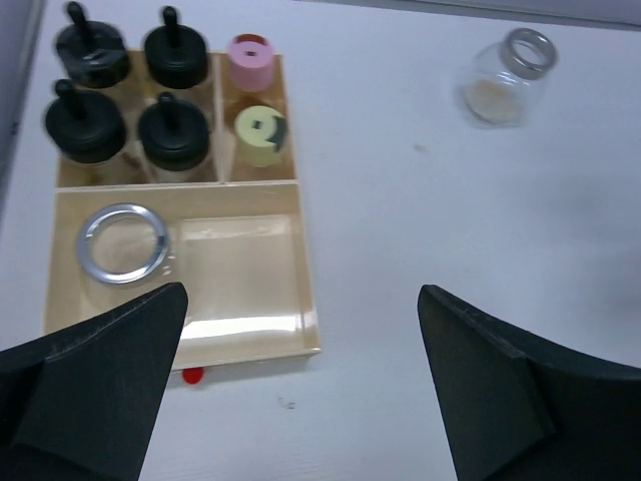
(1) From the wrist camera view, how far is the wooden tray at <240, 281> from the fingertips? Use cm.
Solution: ~27.2 cm
